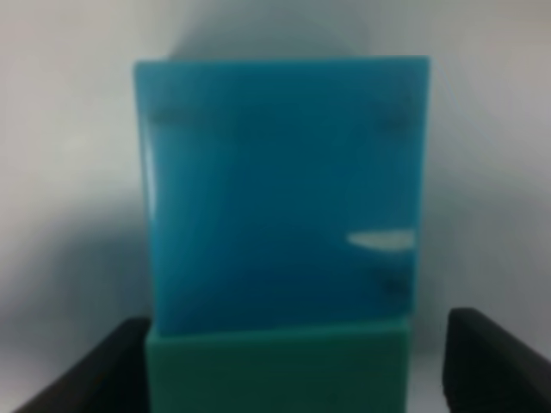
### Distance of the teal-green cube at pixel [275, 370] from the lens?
86 mm

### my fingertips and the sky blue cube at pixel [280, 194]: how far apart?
51 mm

